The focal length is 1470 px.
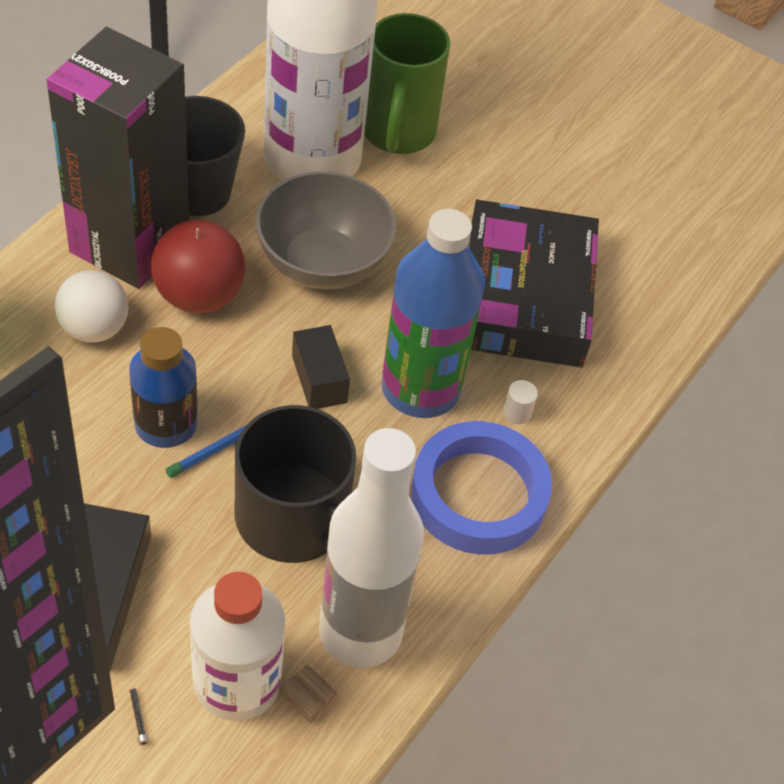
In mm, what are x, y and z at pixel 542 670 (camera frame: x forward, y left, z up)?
(1913, -196, -363)

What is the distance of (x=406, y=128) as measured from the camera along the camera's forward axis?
130.0 centimetres

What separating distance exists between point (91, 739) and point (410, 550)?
0.257 metres

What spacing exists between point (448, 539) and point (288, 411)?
0.496ft

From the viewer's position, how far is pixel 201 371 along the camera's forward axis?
1.164 m

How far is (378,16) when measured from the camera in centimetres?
143.3

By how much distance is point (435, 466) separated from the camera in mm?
1117

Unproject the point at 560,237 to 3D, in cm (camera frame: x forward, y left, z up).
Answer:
(123.1, -14.2, 12.9)

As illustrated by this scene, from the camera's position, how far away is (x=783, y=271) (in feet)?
7.755

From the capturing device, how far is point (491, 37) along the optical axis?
142.9cm

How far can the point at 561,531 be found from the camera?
1107 millimetres

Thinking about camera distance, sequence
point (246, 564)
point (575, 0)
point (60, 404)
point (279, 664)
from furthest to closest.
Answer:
1. point (575, 0)
2. point (246, 564)
3. point (279, 664)
4. point (60, 404)

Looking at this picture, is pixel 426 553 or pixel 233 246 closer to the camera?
pixel 426 553

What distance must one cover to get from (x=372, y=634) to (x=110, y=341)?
34.8cm

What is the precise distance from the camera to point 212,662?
3.053 ft

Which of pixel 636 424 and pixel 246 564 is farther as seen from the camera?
pixel 636 424

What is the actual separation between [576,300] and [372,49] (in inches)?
10.51
